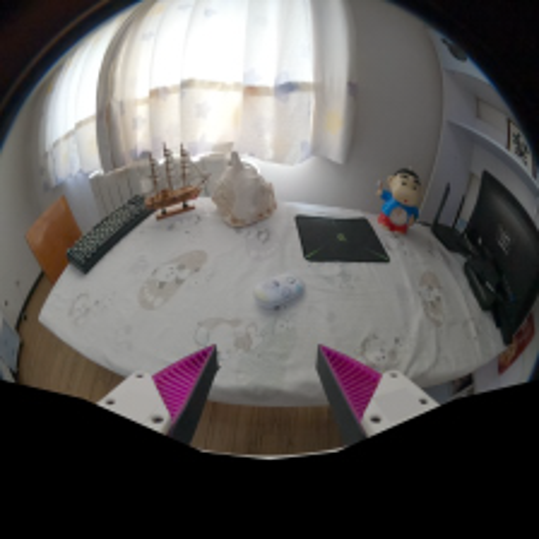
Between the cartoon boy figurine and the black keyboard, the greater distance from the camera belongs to the cartoon boy figurine.
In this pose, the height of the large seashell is 13.5 centimetres.
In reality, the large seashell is 17.8 centimetres wide.
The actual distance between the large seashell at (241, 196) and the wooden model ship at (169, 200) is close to 23.0 centimetres.
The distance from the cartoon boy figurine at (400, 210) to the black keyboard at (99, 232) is 93.8 centimetres.
